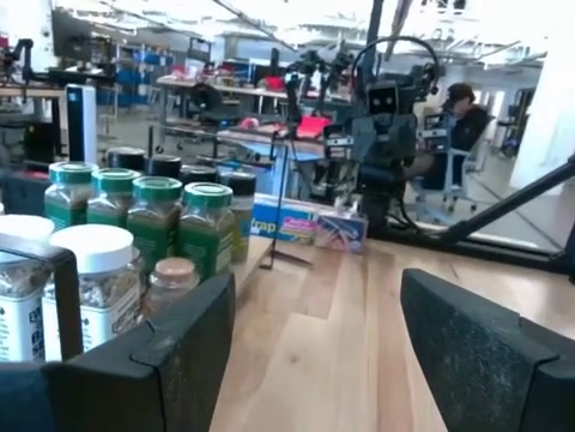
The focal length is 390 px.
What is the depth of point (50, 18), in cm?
409.9
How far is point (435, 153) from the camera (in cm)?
60.5
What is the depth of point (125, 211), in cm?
36.1
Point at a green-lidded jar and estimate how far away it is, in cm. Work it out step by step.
Position in the image: (206, 220)
Endpoints: (179, 228), (231, 233)
Apparent span = √((231 − 179)² + (233 − 228)²) = 52 px
Real span ≈ 4.8 cm
Distance = focal length × real span ÷ apparent span = 390 × 4.8 ÷ 52 = 36.0 cm
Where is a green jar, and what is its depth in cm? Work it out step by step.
Position in the image: (110, 199)
Endpoints: (93, 193), (132, 199)
Apparent span = √((132 − 93)² + (199 − 193)²) = 39 px
Real span ≈ 3.7 cm
Distance = focal length × real span ÷ apparent span = 390 × 3.7 ÷ 39 = 37.0 cm
